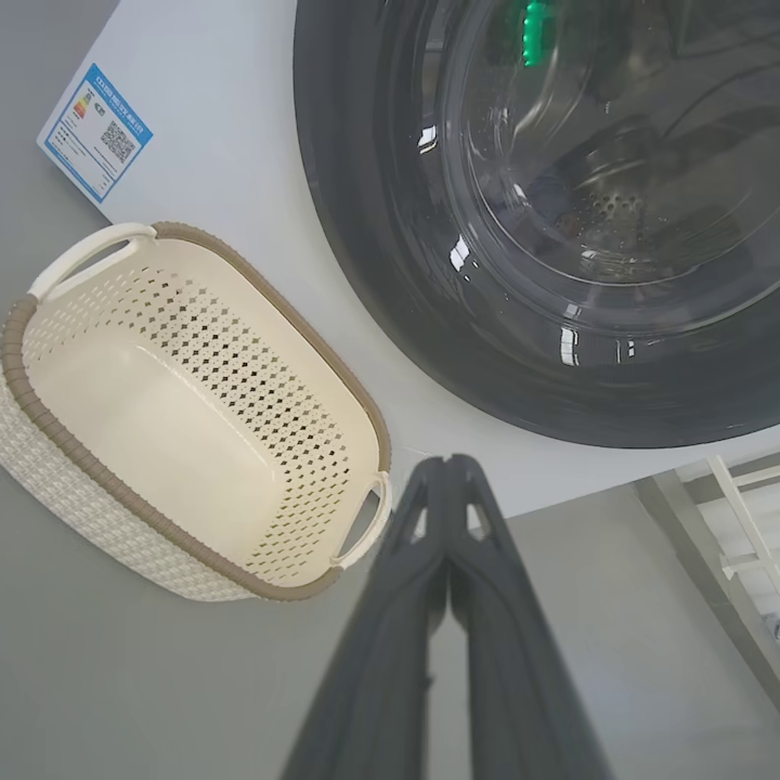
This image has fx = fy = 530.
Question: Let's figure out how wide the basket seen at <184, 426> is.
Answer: Looks like 282 mm.

